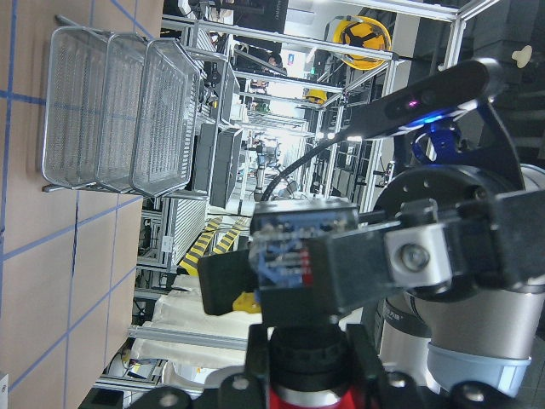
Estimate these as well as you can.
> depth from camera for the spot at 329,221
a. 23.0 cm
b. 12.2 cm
b
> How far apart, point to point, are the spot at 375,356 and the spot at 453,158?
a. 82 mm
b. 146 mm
b
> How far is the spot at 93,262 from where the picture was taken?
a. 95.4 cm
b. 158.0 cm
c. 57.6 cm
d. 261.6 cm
a
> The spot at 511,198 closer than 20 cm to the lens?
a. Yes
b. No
a
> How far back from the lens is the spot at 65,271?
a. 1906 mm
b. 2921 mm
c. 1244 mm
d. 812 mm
d
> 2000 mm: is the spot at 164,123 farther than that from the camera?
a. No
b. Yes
a
